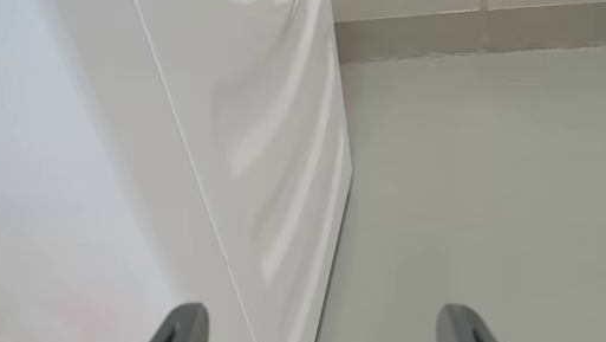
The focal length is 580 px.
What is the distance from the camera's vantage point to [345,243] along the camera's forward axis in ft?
2.31

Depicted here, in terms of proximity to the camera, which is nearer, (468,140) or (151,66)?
(151,66)

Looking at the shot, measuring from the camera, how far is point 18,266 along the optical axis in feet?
0.98

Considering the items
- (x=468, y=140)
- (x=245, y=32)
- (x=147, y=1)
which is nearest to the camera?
(x=147, y=1)

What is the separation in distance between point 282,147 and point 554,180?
0.43 metres

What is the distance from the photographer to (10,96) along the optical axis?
233 millimetres

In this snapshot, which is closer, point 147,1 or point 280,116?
point 147,1

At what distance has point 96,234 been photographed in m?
0.27

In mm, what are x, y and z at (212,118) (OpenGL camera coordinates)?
(-51, 28, -336)

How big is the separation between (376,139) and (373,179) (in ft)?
0.35

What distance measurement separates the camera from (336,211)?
68.6 centimetres

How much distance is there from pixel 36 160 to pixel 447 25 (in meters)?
0.90

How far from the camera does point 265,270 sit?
41.8cm

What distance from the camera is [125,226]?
26.5 cm

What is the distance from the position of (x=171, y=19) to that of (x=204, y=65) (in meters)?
0.04

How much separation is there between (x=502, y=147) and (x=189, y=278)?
62.2 centimetres

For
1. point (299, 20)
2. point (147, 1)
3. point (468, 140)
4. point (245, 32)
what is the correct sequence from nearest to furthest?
point (147, 1) → point (245, 32) → point (299, 20) → point (468, 140)

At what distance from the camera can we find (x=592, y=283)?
1.930ft

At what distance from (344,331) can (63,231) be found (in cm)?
37.9

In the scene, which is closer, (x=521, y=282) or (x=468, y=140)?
(x=521, y=282)

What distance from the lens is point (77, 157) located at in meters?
0.25

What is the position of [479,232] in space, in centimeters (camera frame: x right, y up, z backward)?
(20.9, -7.4, -68.4)

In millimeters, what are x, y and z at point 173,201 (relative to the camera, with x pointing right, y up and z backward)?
(-64, -16, -287)
